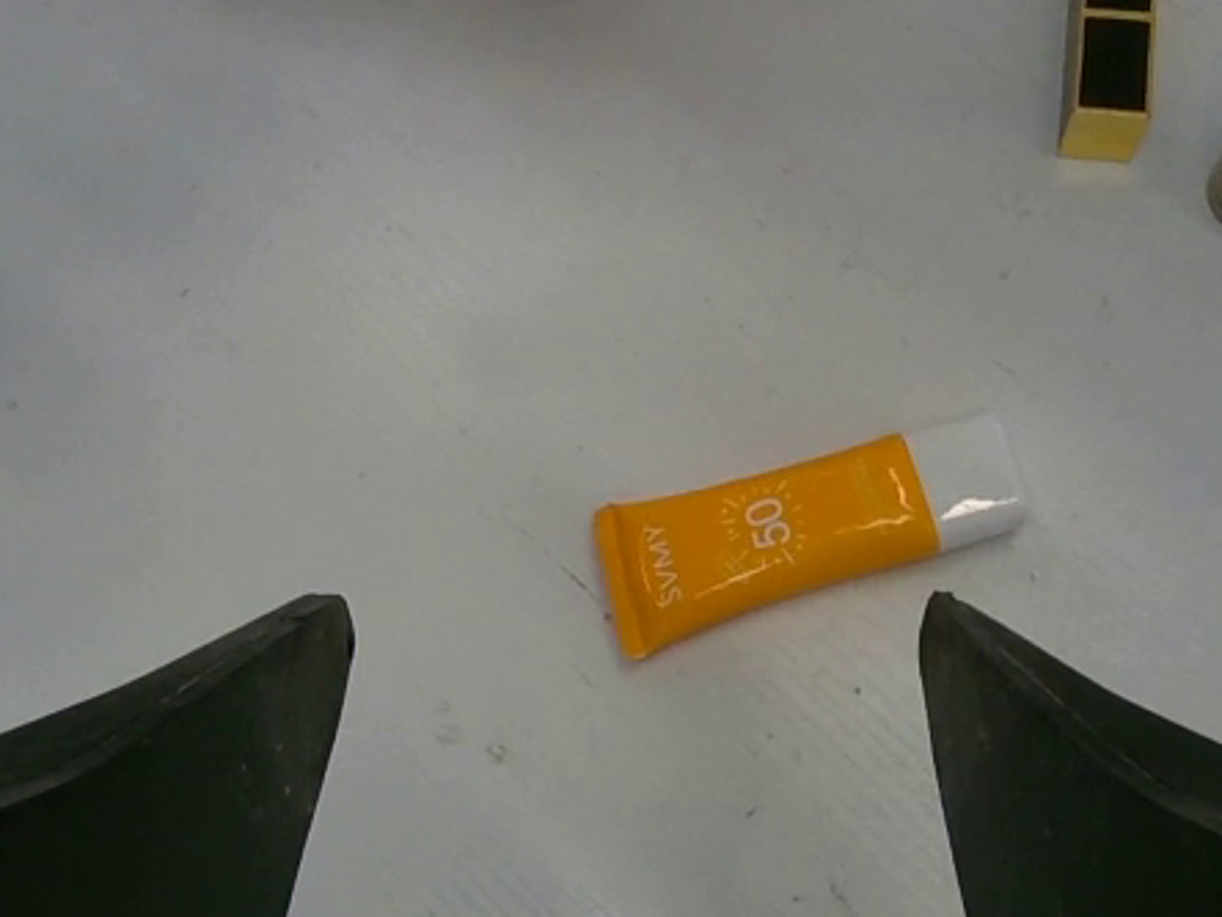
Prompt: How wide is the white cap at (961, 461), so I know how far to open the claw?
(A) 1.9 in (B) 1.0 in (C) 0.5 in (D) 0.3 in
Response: B

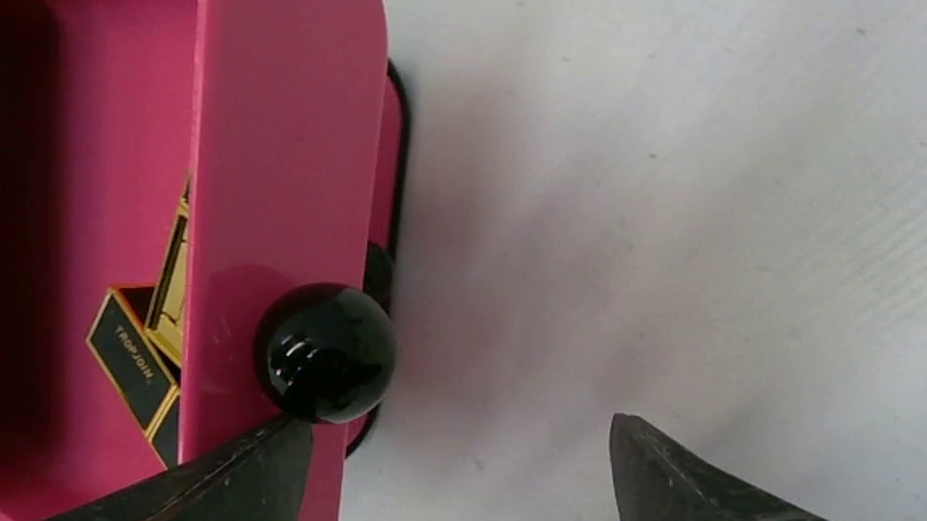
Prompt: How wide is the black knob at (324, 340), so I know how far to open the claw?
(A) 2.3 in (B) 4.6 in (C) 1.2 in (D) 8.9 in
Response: C

